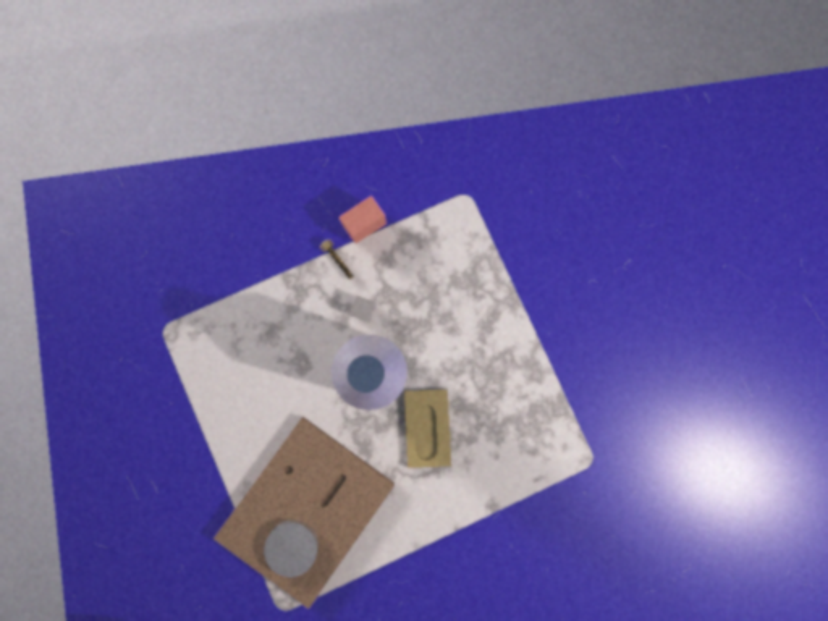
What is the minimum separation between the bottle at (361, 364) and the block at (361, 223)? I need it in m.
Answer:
0.105
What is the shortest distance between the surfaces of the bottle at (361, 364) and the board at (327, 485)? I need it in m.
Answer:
0.052
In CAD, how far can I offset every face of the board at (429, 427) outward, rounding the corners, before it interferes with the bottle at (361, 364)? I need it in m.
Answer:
0.006
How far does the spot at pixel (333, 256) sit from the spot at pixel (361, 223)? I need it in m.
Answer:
0.051
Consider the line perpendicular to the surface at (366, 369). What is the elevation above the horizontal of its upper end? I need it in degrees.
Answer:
90
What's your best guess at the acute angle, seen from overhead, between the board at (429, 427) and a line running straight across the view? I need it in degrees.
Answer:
87
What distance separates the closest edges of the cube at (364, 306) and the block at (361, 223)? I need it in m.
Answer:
0.059
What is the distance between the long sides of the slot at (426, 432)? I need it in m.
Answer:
0.023
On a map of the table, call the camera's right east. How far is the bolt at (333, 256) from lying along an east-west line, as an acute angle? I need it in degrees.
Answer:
52
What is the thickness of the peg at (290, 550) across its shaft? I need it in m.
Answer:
0.052
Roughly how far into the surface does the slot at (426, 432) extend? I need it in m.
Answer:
0.005
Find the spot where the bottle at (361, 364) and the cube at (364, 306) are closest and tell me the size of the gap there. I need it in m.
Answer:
0.017
